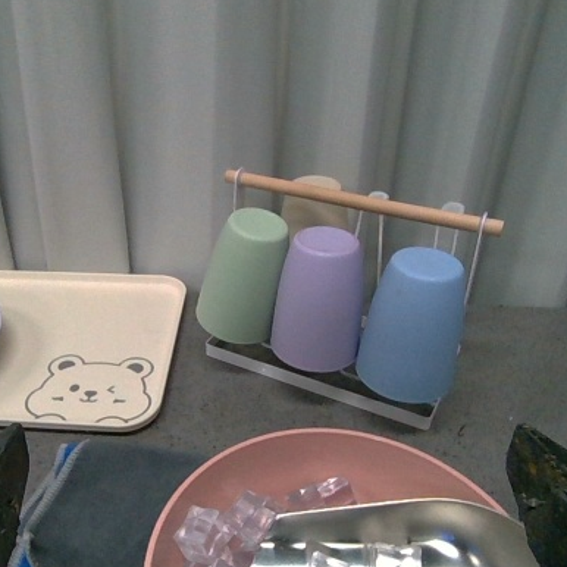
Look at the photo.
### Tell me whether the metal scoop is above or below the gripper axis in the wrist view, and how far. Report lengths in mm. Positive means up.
-181

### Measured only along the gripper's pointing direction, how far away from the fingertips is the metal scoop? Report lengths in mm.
120

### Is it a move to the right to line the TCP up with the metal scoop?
Yes.

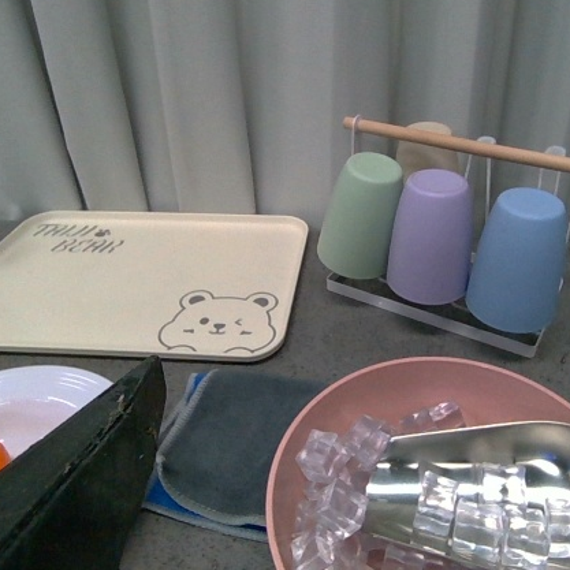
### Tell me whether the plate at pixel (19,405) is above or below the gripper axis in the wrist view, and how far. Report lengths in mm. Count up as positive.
-263

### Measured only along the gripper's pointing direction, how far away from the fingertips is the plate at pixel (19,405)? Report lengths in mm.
241

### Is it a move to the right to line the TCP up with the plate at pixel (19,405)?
No.

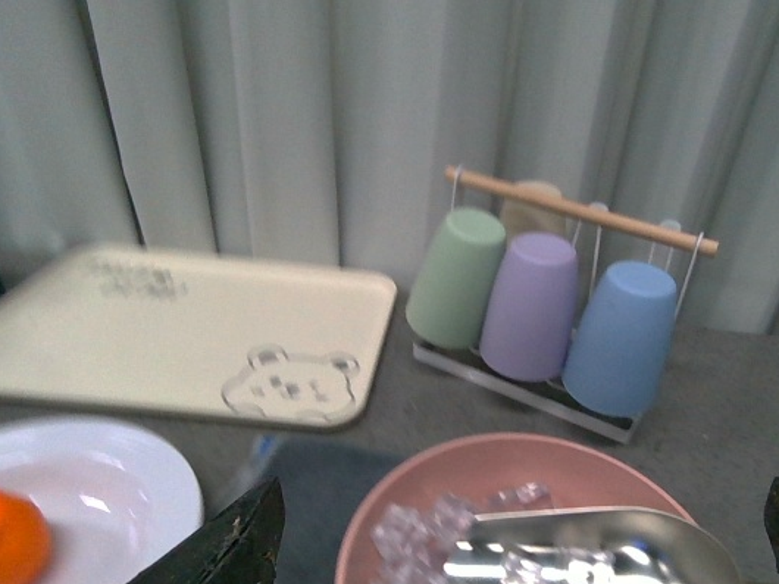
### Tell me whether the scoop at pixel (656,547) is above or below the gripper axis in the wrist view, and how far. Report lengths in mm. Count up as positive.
-169

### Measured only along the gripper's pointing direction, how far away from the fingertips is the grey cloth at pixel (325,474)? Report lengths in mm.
262

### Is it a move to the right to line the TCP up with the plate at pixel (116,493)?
No.

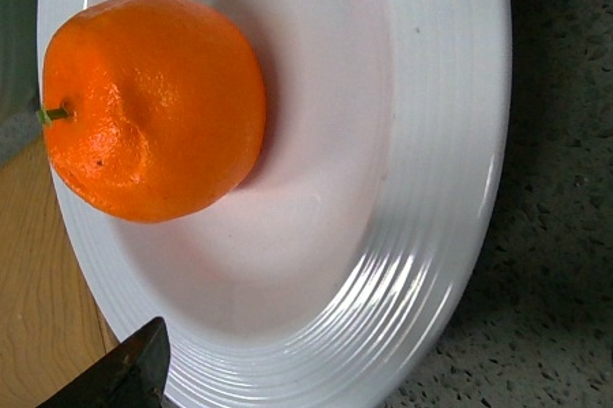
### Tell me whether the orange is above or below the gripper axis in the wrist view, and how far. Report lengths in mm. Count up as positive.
27

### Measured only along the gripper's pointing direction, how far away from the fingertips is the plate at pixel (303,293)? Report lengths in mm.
57

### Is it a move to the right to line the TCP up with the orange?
No.

